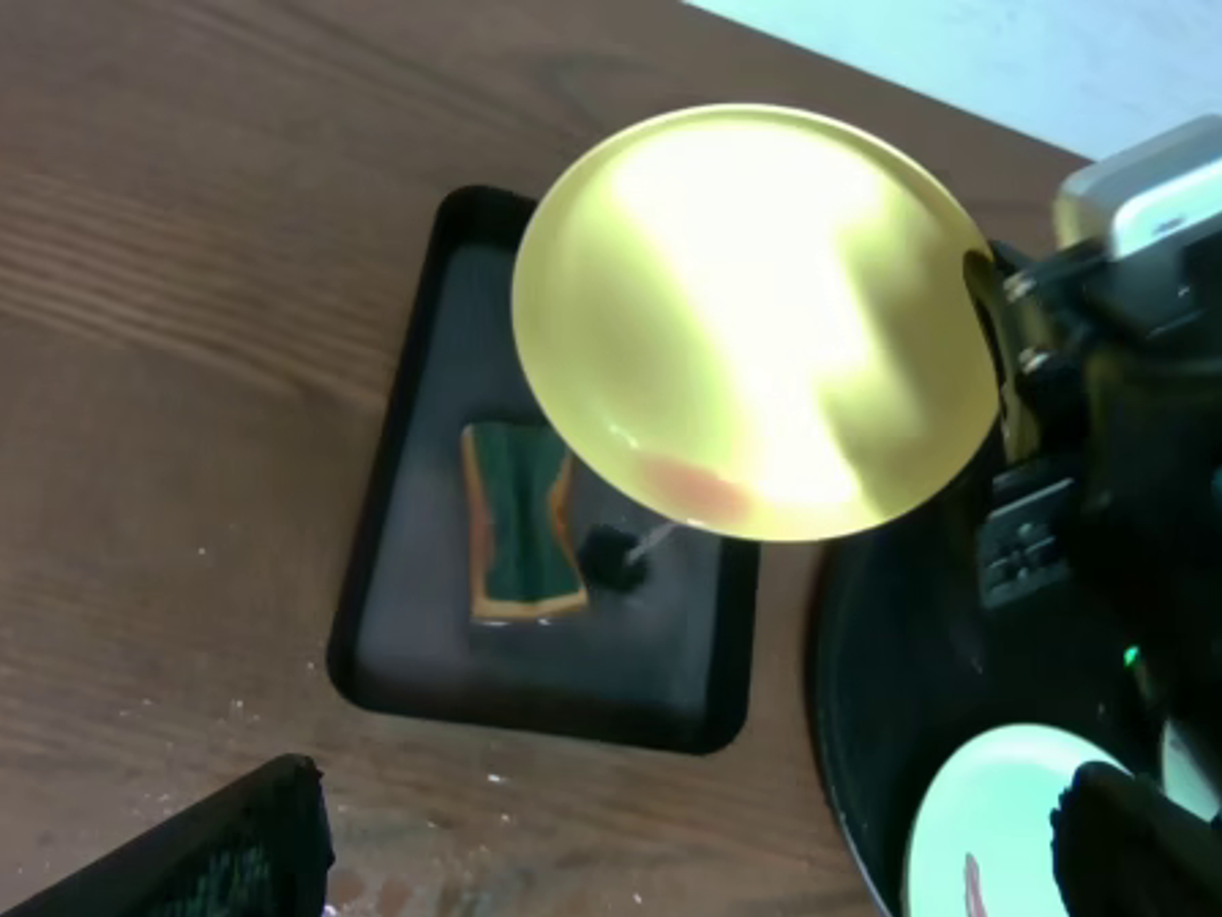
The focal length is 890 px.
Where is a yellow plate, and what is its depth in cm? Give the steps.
Pixel: (756, 358)
Edges: (741, 104), (765, 537)
Span in the image = sqrt((765 - 741)^2 + (537 - 104)^2) = 434 px
True span: about 15.2 cm
Distance from the camera = focal length * true span / span in the image = 890 * 15.2 / 434 = 31.2 cm
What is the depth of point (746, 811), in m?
0.44
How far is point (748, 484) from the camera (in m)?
0.34
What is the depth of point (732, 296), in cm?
31.9
